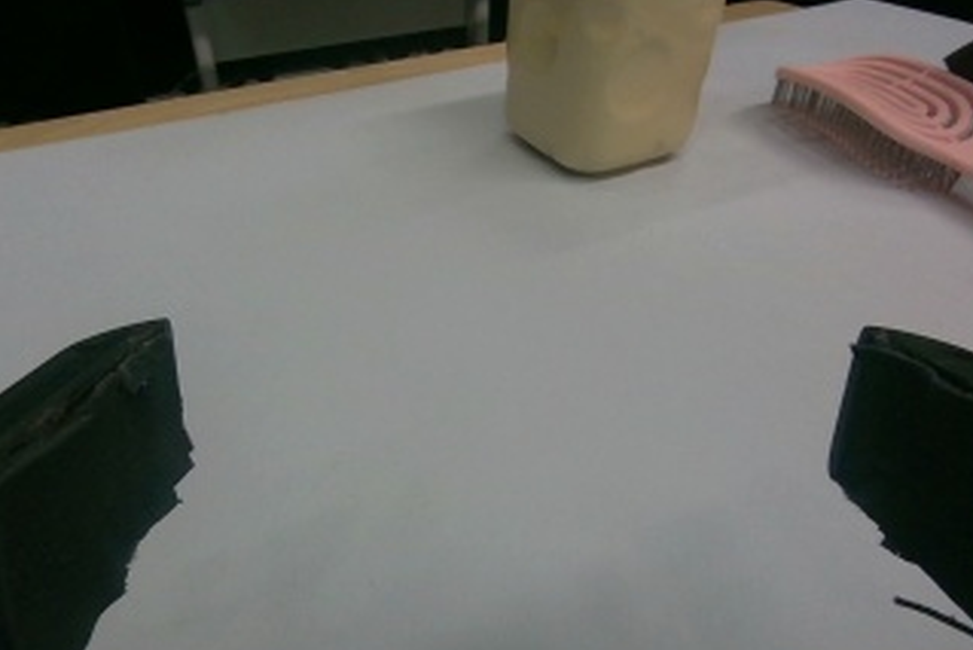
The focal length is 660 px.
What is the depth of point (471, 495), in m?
0.191
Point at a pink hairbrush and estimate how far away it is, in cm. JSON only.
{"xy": [904, 117], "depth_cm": 32.7}
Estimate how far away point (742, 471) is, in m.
0.197
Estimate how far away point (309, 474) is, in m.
0.197
